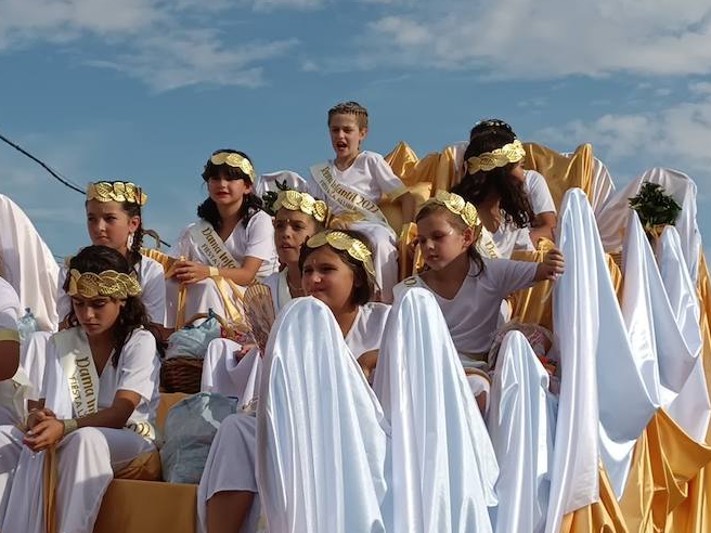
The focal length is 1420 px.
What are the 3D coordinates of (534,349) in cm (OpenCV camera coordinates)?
(67, 31, 534)

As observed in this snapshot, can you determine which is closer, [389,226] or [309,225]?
[309,225]

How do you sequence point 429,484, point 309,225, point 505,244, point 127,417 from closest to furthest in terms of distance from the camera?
1. point 429,484
2. point 127,417
3. point 309,225
4. point 505,244

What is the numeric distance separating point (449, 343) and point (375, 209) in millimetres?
3670

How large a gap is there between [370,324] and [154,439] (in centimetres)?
84

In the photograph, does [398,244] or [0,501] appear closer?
[0,501]

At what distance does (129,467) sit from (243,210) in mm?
2798

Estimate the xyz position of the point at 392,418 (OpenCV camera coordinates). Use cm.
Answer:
(10, 41, 382)

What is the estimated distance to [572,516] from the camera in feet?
15.4

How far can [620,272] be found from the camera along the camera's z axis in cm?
581

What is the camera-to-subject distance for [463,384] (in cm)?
409

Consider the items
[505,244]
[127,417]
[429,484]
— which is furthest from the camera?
[505,244]

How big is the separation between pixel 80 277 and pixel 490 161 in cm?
258

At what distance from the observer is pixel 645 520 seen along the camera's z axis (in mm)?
5218

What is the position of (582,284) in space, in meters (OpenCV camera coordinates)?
(0.79, 0.06, 5.05)

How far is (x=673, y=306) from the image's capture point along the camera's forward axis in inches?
237

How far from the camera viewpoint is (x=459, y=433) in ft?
13.2

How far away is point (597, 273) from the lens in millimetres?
5167

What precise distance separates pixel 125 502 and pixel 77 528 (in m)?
0.18

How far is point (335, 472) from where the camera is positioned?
357 cm

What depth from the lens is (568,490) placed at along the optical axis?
4.64 metres

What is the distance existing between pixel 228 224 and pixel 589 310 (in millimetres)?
2614

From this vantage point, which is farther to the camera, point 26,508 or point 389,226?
point 389,226
